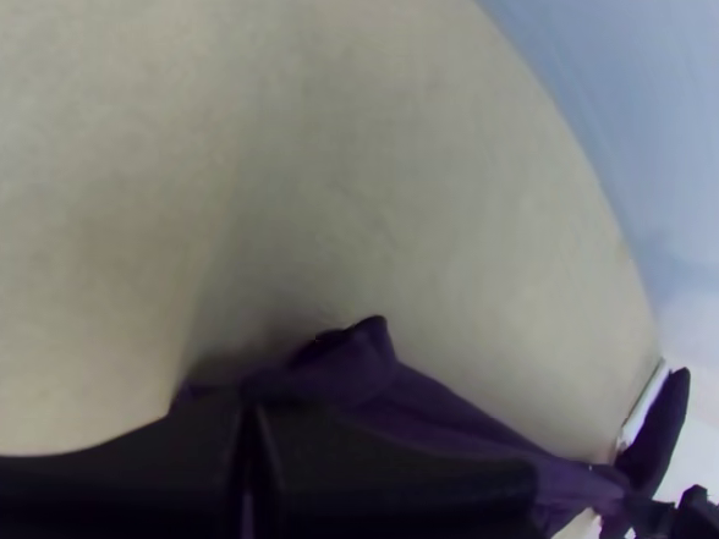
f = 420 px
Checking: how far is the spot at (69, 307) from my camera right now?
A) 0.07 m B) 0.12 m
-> B
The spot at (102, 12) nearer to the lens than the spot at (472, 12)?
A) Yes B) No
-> A
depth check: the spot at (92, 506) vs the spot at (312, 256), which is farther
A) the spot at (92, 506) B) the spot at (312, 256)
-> B
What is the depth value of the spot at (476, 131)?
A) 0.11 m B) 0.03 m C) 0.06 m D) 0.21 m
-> D
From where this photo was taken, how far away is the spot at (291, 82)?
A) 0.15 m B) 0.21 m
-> A
